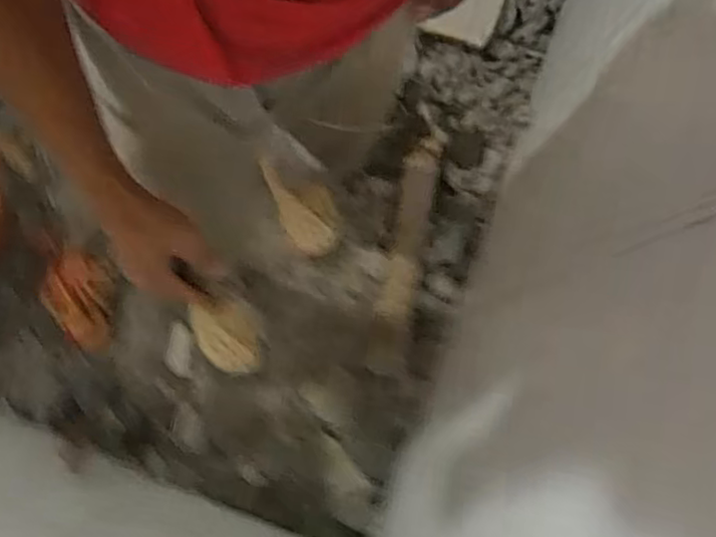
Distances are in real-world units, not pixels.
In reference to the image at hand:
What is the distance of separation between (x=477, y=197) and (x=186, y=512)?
2.928 ft

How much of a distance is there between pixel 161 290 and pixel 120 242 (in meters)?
0.134

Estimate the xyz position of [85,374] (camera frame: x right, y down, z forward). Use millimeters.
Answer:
(-541, 210, 1256)

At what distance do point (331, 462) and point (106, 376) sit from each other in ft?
1.565

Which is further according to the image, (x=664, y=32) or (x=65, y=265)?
(x=65, y=265)

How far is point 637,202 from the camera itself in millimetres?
735

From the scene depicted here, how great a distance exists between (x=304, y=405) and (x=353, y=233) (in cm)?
37.0

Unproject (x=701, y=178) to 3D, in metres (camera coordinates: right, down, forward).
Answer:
(0.294, -0.079, 0.624)

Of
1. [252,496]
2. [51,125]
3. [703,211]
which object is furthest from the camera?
[252,496]

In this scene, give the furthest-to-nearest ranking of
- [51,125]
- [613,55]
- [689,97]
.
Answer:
[613,55] > [689,97] > [51,125]

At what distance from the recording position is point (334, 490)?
1312mm

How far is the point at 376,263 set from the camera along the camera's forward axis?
55.06 inches

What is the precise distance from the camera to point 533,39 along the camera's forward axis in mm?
1587

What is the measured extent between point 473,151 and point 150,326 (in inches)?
31.15

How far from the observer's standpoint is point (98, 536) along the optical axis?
74.3 centimetres

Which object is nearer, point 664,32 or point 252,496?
point 664,32

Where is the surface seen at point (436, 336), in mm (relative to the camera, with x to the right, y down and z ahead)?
(147, 136, 1364)

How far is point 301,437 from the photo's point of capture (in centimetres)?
133.8

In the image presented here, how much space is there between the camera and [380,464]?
1.335m

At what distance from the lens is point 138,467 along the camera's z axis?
3.996ft

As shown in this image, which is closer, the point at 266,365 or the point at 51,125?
the point at 51,125

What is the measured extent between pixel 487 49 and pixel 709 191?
1058 mm

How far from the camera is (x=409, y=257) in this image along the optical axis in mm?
1398
